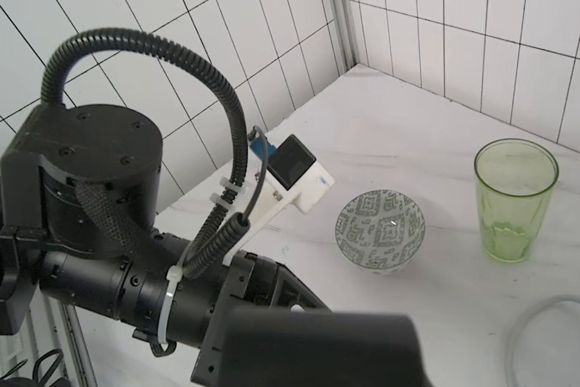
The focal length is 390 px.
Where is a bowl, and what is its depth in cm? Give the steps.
Location: (381, 227)
Edge pixels: (356, 265), (403, 194)
Size in the image = √((403 − 356)² + (265 − 194)²) = 85 px
Real size ≈ 11.2 cm
Depth = focal length × real size / size in the image = 390 × 11.2 / 85 = 51.4 cm
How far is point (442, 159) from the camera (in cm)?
65.3
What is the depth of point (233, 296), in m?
0.21
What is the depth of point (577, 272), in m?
0.48
